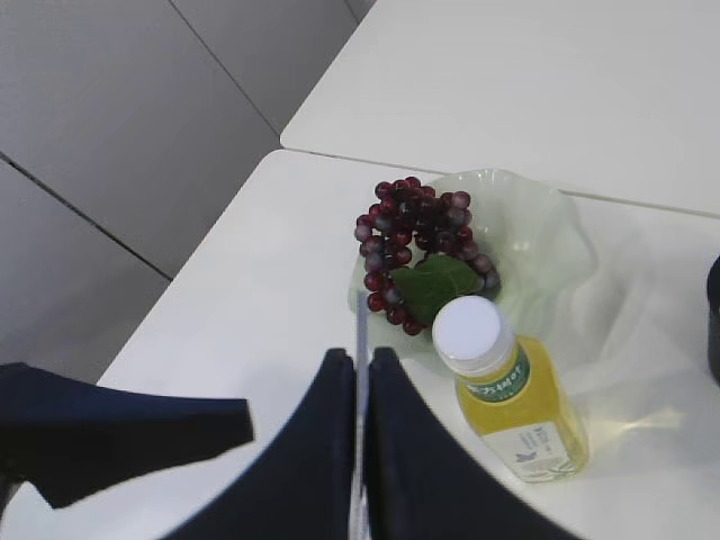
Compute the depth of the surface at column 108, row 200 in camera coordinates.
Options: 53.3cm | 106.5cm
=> 106.5cm
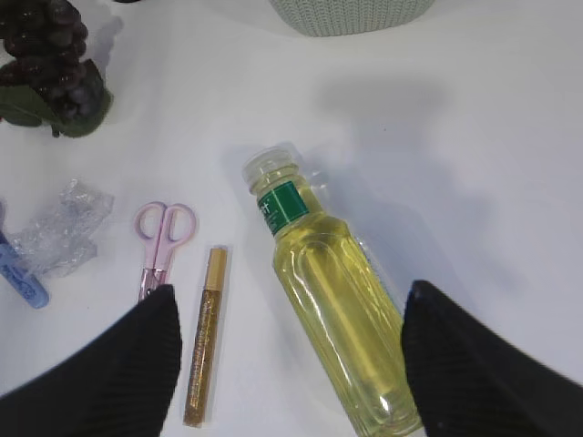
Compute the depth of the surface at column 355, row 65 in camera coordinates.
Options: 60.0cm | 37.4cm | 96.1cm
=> 37.4cm
